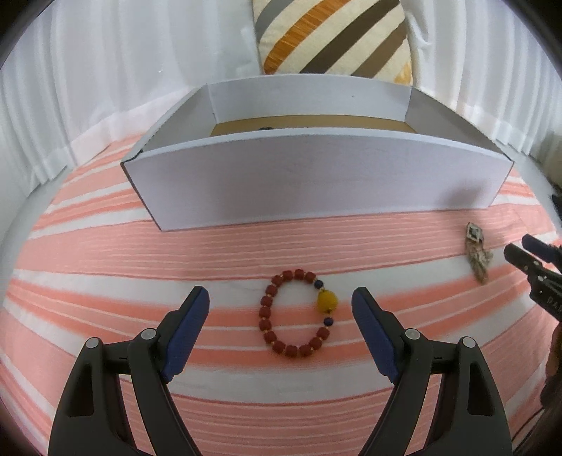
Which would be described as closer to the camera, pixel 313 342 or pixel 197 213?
pixel 313 342

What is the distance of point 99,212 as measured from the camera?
0.855 ft

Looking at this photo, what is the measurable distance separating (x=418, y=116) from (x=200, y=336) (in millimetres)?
538

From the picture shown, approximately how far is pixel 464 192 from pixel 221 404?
34.0 centimetres

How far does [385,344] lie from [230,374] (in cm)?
11.6

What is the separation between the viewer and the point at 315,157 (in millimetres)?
168

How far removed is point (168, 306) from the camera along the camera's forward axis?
0.17 m

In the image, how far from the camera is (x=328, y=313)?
0.16 metres

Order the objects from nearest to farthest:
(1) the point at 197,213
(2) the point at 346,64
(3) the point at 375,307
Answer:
(3) the point at 375,307 < (1) the point at 197,213 < (2) the point at 346,64

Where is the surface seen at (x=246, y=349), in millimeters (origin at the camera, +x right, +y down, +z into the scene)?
(-25, 87, 144)

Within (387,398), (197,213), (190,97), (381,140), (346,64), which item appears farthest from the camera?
(346,64)

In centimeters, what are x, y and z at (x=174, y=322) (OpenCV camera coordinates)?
(-4.3, 3.7, 7.7)

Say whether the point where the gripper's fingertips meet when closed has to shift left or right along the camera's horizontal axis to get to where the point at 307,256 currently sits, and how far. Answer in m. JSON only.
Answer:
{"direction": "right", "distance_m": 0.026}

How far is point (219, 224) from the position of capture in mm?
224

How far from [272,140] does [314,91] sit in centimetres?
32.0

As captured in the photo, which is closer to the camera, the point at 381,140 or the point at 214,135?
the point at 381,140

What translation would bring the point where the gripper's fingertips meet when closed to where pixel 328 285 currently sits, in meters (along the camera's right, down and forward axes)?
(0.042, 0.010, 0.045)

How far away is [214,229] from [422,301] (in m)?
0.22

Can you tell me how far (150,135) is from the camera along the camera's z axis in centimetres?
18.0

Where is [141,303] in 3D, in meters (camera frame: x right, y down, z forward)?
(-0.131, 0.068, 0.168)

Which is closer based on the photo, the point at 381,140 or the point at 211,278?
the point at 381,140

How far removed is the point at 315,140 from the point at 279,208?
78 mm

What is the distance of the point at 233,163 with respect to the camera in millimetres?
168

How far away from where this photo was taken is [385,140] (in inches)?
6.05

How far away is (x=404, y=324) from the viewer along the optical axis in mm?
144

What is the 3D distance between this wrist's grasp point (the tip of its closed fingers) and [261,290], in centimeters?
5.0

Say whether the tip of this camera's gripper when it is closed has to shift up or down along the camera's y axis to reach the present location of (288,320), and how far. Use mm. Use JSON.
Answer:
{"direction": "down", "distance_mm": 33}
